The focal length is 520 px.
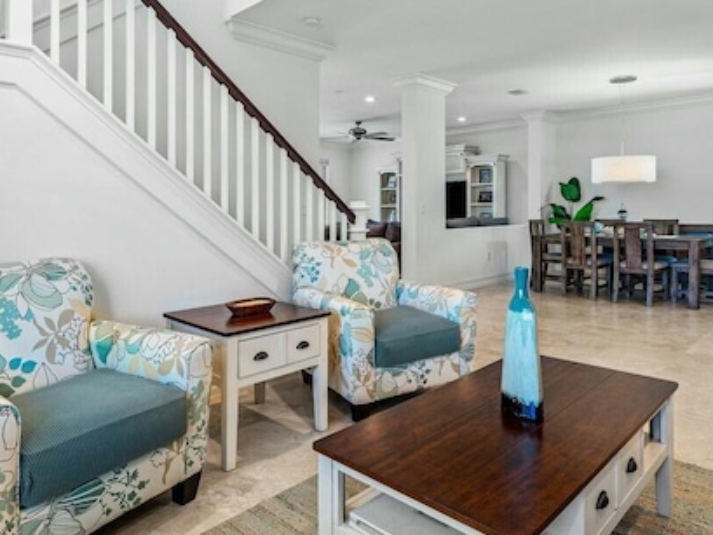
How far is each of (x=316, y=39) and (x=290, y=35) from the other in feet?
0.78

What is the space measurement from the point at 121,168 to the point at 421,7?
7.64ft

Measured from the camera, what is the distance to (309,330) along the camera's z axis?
252 centimetres

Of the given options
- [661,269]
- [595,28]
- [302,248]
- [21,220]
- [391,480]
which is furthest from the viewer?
[661,269]

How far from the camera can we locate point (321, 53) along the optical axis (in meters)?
4.31

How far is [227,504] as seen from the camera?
1965mm

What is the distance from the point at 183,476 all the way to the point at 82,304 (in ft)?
2.67

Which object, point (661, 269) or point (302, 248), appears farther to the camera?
point (661, 269)

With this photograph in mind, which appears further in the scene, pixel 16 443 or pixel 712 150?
pixel 712 150

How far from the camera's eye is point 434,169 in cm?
575

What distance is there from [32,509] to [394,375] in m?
1.67

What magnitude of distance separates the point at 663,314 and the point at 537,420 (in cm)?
434

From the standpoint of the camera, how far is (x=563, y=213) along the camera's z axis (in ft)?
24.6

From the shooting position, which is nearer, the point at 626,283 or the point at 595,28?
the point at 595,28

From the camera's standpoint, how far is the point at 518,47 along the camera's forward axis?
14.8ft

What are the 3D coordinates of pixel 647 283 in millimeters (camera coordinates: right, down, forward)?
(3050, 152, 5552)

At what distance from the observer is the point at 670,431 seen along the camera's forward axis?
185 centimetres

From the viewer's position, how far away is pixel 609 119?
7503 mm

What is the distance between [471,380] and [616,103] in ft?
21.5

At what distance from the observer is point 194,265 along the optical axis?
2.82m

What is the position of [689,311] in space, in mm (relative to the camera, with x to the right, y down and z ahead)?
(3306, 420, 5283)

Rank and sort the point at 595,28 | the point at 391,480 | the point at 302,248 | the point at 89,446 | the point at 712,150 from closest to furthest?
the point at 391,480, the point at 89,446, the point at 302,248, the point at 595,28, the point at 712,150

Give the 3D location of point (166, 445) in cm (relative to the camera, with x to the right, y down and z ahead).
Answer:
(-65, 60, 182)
